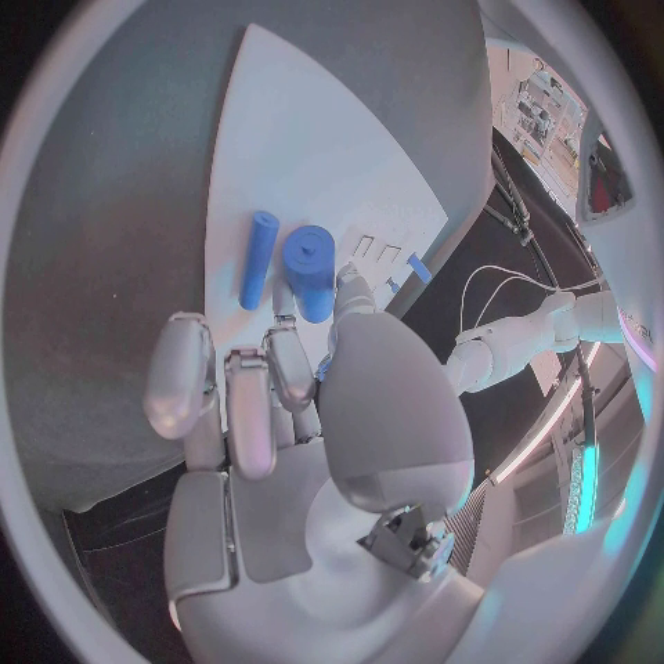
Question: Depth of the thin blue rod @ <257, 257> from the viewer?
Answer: 0.09 m

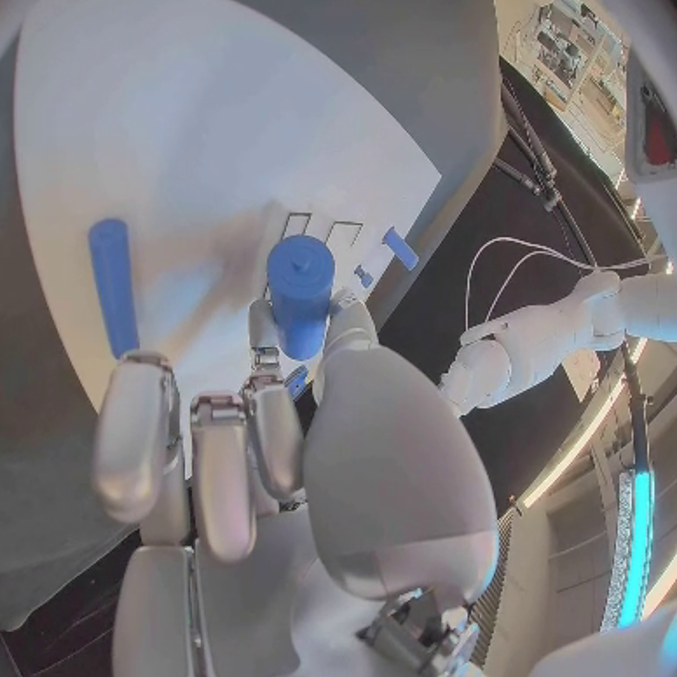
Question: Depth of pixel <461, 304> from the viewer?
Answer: 0.70 m

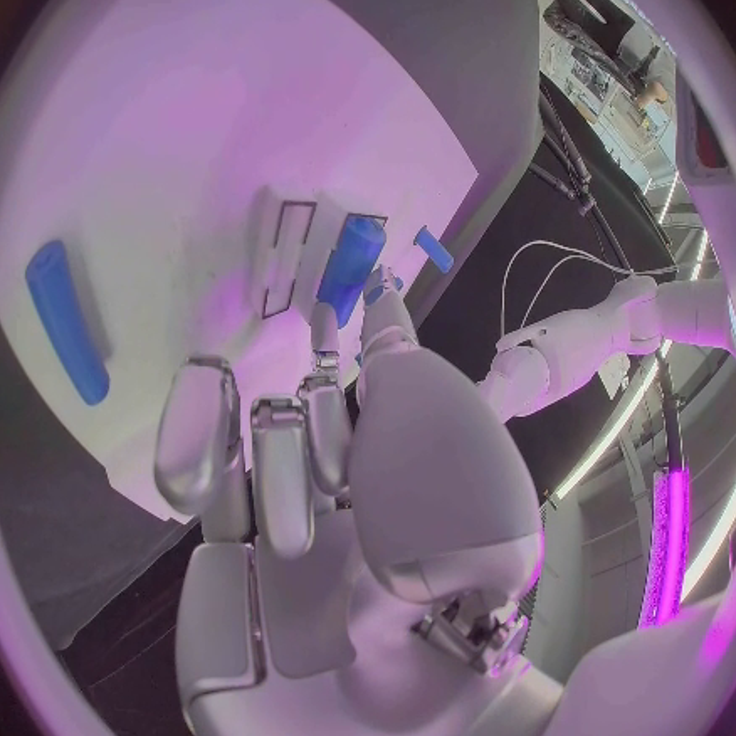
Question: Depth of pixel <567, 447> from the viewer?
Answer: 0.81 m

